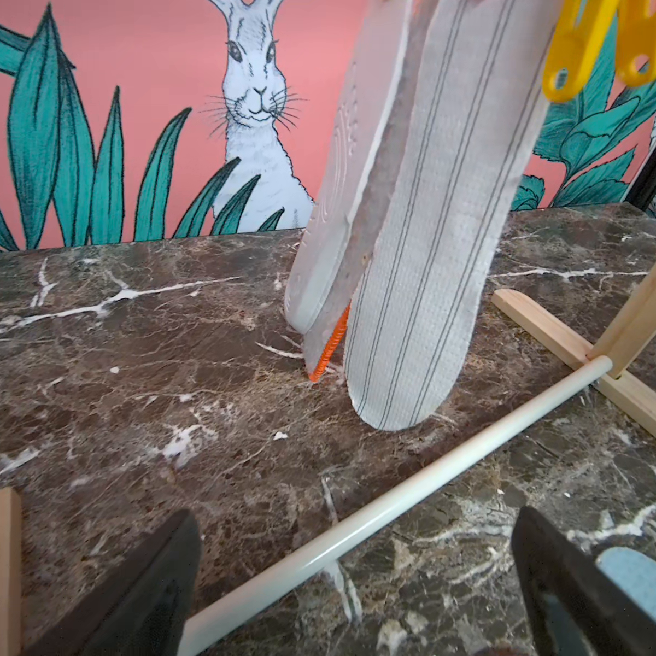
* **sideways and up-down TCP shift to the dimpled insole at <337, 186> (cm; positive means right and down):** [-0.9, -5.4]
* **planar gripper move to the striped insole at <427, 239> (cm; use signs: + is right and down):** [+3.3, -4.4]
* **the red insole at <326, 353> lateral side vs the fingertips:** left
* **remaining end effector advance to the red insole at <326, 353> (cm):** 15.5
